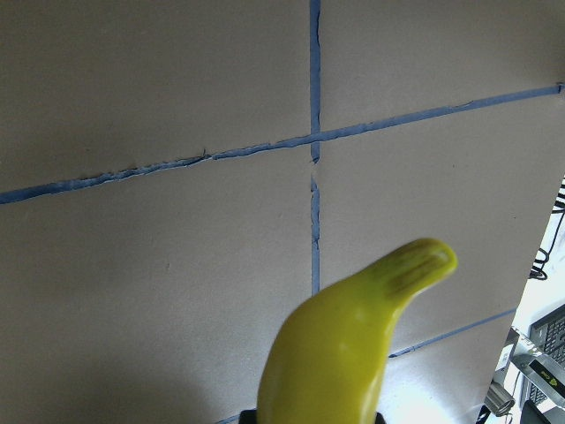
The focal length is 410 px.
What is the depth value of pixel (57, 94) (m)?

Its depth is about 0.304 meters.

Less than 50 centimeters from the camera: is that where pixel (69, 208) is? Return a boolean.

true

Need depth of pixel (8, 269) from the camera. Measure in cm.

About 35.2 centimeters.

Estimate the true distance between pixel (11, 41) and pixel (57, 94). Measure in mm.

43 millimeters

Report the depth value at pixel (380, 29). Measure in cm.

It's 37.7 centimeters away.

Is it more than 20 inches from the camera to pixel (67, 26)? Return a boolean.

false

